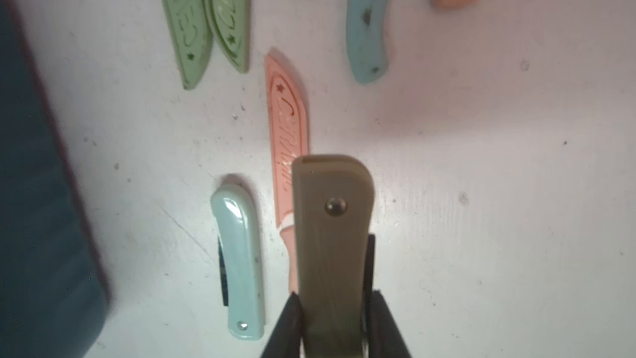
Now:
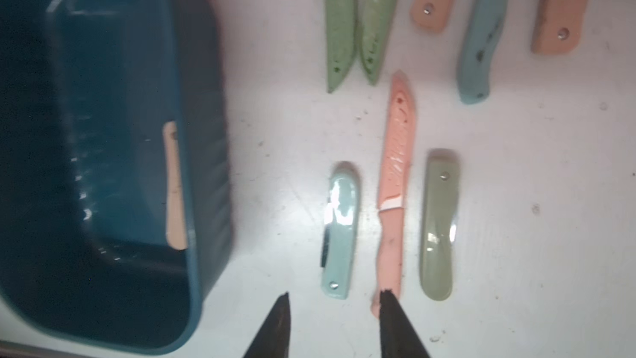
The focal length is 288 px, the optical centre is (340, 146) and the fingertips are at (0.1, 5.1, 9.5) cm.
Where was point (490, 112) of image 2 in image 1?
[395, 89]
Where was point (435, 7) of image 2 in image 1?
out of view
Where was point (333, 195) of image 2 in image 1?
[220, 219]
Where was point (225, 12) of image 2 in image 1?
out of view
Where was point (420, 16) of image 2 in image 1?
out of view
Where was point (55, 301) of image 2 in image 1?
out of view
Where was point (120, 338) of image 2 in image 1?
out of view
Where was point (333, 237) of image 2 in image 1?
[230, 270]
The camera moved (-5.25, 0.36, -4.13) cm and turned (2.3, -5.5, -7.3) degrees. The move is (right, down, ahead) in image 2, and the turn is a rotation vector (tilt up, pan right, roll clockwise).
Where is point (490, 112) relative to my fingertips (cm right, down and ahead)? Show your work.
Same point in image 1: (395, 89)
Lens distortion: small
With the camera's turn undone = (395, 89) rotated by (-2.3, 5.5, 7.3) degrees = (430, 109)
Disparity in x = 430 - 490 = -60 px
Pixels from centre = 430 - 340 = 90 px
Depth = (focal length * move right - pixels from centre * move ahead) / disparity = (288 * (-5.25) - 90 * (-4.13)) / (-60) = (-1512 - (-371.7)) / (-60) = -1140.3 / (-60) = 19.0 cm
Right of the camera = (x - centre x) * depth / focal length = (490 - 340) * 19.0 / 288 = 9.9 cm
Down from the camera = (y - centre y) * depth / focal length = (112 - 146) * 19.0 / 288 = -2.2 cm
From the fingertips = (right, down, depth) - fingertips = (9.9, -2.2, 19.0) - (0.1, 5.1, 9.5) = (9.8, -7.3, 9.5) cm
Would closing now pinch that exact spot? no
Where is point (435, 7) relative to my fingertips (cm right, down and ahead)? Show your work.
Same point in image 1: out of view, so can't triangulate
Estimated depth: about 17.2 cm
Right of the camera: about 5.7 cm
Down from the camera: about -7.7 cm
From the fingertips = (right, down, depth) - fingertips = (5.7, -7.7, 17.2) - (0.1, 5.1, 9.5) = (5.6, -12.8, 7.7) cm
Would closing now pinch that exact spot? no
